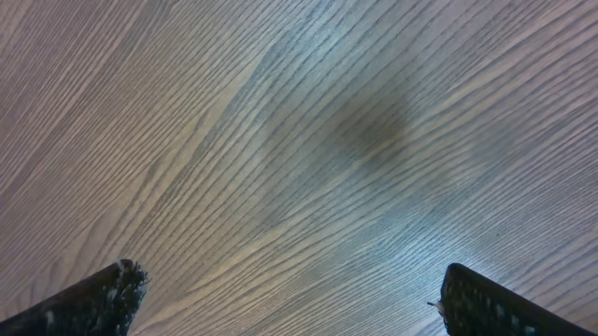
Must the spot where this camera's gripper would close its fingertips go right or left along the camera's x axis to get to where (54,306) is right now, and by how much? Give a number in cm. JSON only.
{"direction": "left", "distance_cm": 5.2}

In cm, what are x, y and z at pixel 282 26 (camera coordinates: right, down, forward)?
(-1.1, -11.4, 24.6)

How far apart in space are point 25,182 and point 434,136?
41.2cm

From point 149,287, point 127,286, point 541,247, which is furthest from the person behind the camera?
point 149,287

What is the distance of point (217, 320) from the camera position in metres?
0.327

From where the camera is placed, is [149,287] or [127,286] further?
[149,287]

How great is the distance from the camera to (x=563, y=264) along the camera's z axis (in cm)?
25.9

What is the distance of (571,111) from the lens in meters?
0.230

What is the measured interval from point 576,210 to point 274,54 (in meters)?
0.280

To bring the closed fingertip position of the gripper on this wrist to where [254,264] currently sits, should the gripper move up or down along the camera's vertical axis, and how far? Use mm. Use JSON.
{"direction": "down", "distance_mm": 63}

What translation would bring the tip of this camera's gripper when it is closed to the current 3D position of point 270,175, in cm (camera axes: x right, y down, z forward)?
(-2.3, -2.6, 18.3)

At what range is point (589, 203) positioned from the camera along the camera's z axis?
244 mm

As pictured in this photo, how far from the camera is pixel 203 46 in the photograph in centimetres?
25.9

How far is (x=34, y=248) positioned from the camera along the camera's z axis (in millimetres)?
341

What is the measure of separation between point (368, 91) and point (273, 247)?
0.557 feet

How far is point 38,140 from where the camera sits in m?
0.306

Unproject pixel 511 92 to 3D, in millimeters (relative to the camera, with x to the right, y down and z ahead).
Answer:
(167, -57, 233)

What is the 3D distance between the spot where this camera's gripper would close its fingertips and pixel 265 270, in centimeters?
22.1

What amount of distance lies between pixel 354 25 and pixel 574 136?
0.192 m

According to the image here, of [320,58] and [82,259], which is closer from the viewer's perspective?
[320,58]

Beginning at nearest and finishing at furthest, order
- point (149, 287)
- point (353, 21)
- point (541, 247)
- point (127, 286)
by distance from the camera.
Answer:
point (127, 286) → point (353, 21) → point (541, 247) → point (149, 287)

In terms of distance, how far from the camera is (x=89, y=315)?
73 millimetres

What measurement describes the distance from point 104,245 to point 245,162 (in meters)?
0.189

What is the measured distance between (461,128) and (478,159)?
0.030 meters

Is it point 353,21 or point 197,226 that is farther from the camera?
point 197,226

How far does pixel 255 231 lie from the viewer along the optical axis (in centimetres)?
29.4

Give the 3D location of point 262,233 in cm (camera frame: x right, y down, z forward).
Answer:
(-3.3, 6.5, 29.3)
